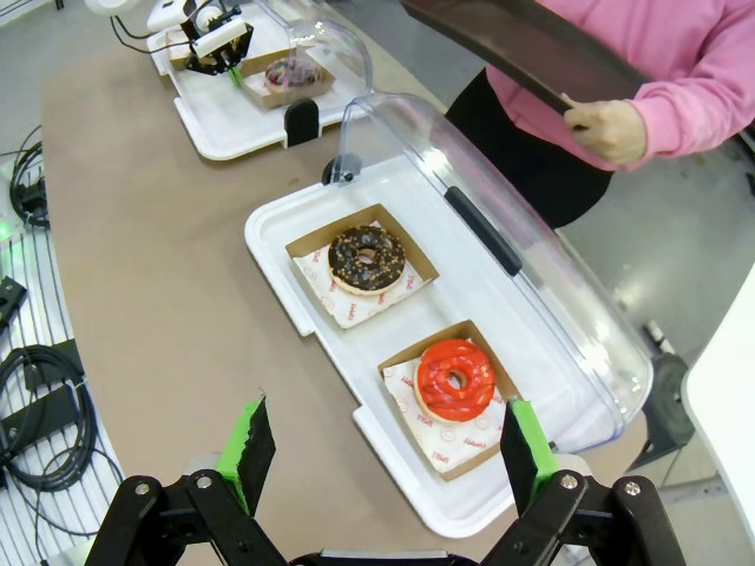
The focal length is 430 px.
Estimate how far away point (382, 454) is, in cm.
41.5
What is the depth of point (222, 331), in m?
0.470
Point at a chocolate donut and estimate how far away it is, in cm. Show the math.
Pixel: (366, 254)
Edge pixels: (328, 260), (405, 260)
Span in the image = 405 - 328 = 77 px
True span ~ 9.2 cm
Depth = focal length * true span / span in the image = 430 * 9.2 / 77 = 51.4 cm
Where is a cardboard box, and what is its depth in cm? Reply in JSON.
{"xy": [465, 330], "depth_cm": 48.8}
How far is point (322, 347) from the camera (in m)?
0.481
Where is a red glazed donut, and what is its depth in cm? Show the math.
Pixel: (446, 360)
Edge pixels: (454, 340), (454, 421)
Span in the image = 421 - 340 = 81 px
True span ~ 9.0 cm
Depth = focal length * true span / span in the image = 430 * 9.0 / 81 = 47.8 cm
